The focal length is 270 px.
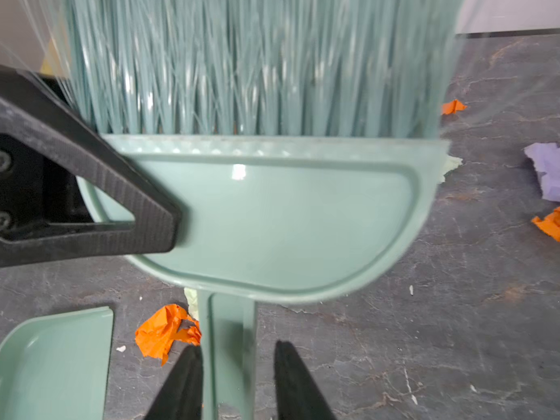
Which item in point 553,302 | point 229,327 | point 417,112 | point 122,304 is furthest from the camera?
point 122,304

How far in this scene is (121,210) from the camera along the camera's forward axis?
9.2 cm

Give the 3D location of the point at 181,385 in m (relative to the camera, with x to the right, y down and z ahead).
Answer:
(-0.026, 0.044, 0.070)

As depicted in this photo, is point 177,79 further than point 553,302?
No

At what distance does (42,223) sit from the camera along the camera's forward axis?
0.094 meters

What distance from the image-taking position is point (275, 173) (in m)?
0.080

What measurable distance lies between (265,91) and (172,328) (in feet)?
0.944

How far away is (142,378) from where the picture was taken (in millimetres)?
278

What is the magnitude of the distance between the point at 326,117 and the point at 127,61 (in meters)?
0.063

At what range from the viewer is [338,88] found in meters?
0.075

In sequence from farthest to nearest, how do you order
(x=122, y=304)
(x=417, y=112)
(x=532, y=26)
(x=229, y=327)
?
(x=532, y=26) → (x=122, y=304) → (x=229, y=327) → (x=417, y=112)

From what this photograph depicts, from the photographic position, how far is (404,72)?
2.83 inches

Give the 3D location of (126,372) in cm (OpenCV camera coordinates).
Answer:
(-17.0, 16.8, 28.2)

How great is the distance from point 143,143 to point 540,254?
0.377m

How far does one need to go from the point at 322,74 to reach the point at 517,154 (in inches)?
15.40

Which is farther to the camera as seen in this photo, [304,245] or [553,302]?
[553,302]

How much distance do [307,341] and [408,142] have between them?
25.5cm

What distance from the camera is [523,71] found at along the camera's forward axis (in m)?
0.420

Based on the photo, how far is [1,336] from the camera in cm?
30.7

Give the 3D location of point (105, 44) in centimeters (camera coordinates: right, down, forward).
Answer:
(-5.5, -4.9, 7.6)

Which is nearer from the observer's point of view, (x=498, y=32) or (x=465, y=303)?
(x=465, y=303)

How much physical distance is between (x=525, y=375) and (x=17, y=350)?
0.533m

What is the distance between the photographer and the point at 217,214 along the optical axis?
0.087 metres
